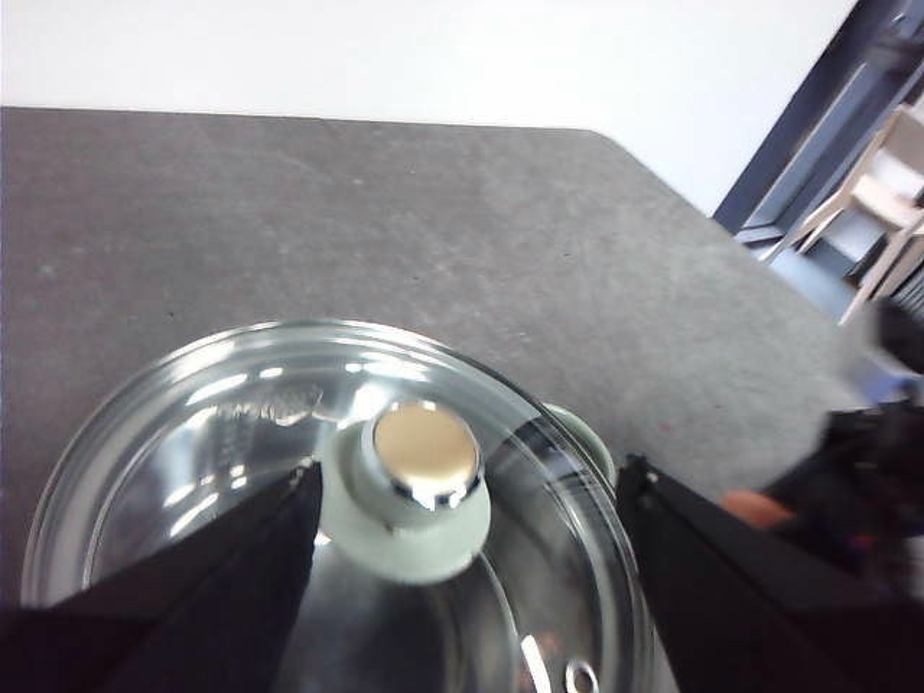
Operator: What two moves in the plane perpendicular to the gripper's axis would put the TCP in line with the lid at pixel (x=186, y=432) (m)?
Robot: left by 0.128, down by 0.068
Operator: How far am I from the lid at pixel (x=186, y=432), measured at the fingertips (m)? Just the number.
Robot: 0.208
